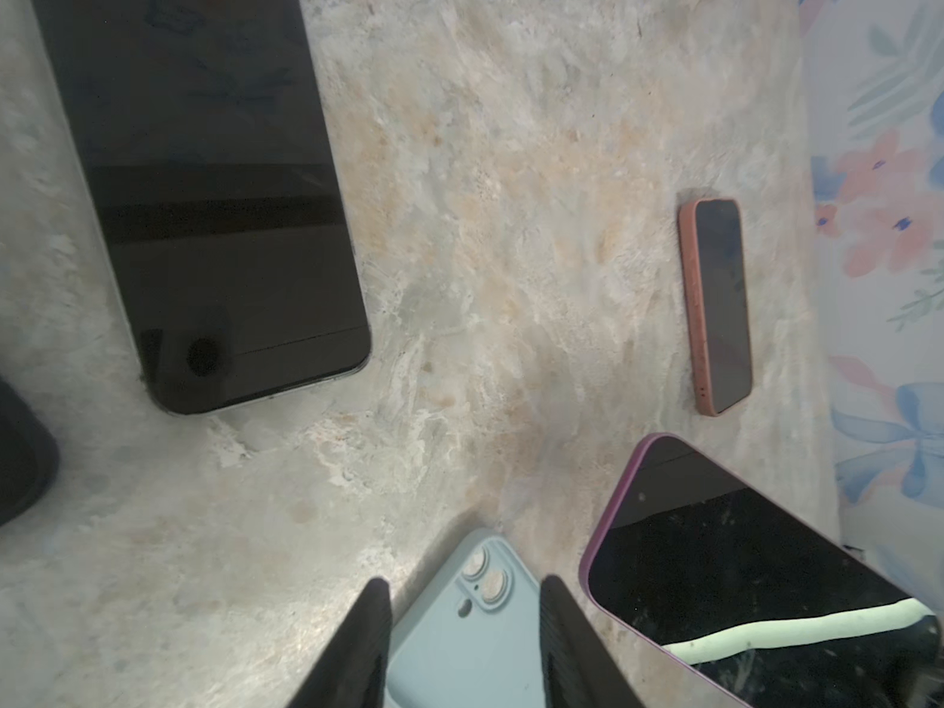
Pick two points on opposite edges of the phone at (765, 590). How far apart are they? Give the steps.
True size ≈ 7.0 cm
Edges: (706, 678), (808, 527)
Size in pixels = √((808 − 706)² + (678 − 527)²) = 182 px
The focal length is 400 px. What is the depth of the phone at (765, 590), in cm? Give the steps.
Depth = focal length × true size ÷ size in pixels = 400 × 7.0 ÷ 182 = 15.4 cm
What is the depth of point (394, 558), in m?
0.167
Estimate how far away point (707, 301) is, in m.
0.290
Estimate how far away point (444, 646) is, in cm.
18.0
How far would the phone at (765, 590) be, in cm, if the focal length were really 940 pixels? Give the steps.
Depth = focal length × true size ÷ size in pixels = 940 × 7.0 ÷ 182 = 36.2 cm
